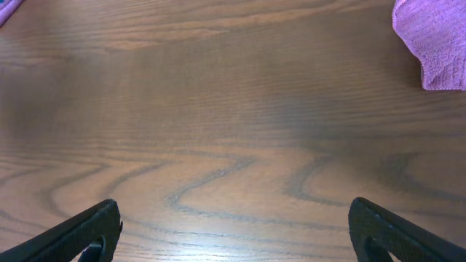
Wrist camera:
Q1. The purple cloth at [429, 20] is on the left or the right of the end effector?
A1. right

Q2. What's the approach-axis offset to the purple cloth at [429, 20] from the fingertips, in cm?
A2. 20.0

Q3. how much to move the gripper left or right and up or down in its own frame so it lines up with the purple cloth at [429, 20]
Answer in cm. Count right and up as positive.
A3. [20.7, 7.4]

